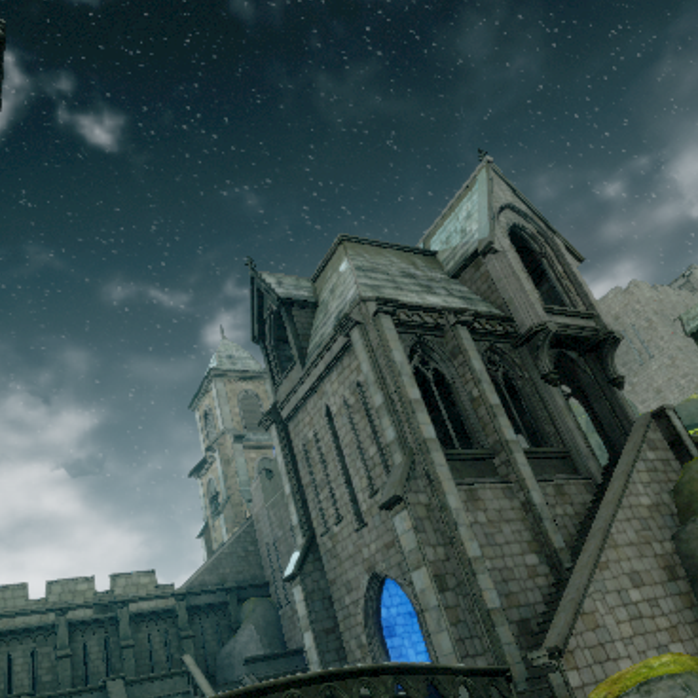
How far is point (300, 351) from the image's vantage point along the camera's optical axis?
77.3ft

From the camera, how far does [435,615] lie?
1476cm

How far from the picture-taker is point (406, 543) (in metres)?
15.9

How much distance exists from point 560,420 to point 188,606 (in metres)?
20.1

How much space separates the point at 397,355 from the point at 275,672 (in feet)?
56.5

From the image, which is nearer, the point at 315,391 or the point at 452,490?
the point at 452,490

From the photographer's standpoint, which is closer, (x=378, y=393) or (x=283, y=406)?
(x=378, y=393)

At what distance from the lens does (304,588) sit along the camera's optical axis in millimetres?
20177

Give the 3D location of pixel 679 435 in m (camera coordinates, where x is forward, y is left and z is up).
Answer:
(19.08, -9.76, -2.70)

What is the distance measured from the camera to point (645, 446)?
737 inches

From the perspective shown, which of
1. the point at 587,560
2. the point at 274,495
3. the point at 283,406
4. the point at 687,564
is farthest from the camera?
the point at 274,495

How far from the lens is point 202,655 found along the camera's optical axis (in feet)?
92.8

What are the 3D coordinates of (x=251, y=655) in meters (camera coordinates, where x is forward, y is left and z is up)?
(28.09, 4.82, -15.04)

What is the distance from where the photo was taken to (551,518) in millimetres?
17867

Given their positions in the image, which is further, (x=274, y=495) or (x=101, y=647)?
(x=274, y=495)

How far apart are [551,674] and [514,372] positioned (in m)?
11.9

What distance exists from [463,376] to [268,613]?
17.5m

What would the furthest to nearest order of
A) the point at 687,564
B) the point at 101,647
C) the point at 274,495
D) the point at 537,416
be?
the point at 274,495 → the point at 101,647 → the point at 537,416 → the point at 687,564

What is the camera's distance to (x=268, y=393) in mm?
46230

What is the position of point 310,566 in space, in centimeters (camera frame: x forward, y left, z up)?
(2086, 144, -777)

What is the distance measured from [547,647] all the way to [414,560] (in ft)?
13.2

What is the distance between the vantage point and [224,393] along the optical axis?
44.2 meters

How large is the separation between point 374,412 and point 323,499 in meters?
4.37
